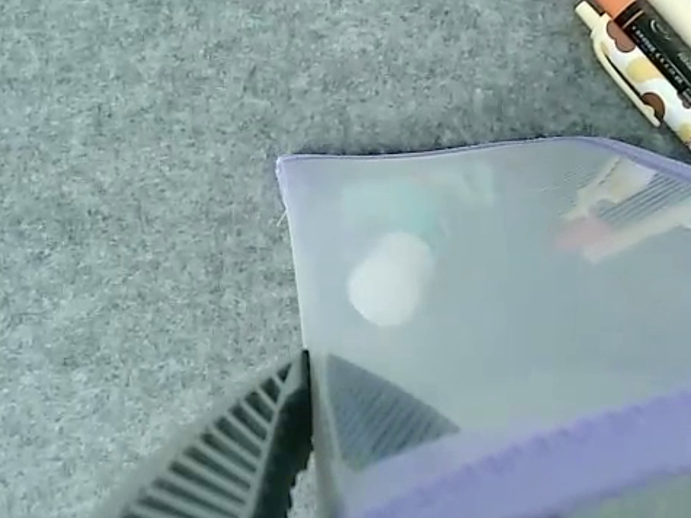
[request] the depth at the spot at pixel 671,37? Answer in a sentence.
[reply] In this image, the depth of the spot at pixel 671,37 is roughly 26.1 cm.
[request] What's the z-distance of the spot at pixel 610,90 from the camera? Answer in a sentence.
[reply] The spot at pixel 610,90 sits 26.6 cm from the camera.
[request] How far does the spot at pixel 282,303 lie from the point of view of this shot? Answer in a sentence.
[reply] From the lens, the spot at pixel 282,303 is about 26.9 cm away.
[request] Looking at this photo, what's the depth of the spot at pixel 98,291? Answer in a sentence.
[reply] From where the picture was taken, the spot at pixel 98,291 is about 27.6 cm away.
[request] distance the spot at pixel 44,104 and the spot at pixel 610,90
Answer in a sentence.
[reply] distance from the spot at pixel 44,104 to the spot at pixel 610,90 is roughly 23.6 cm
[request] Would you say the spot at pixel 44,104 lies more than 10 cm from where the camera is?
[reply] yep
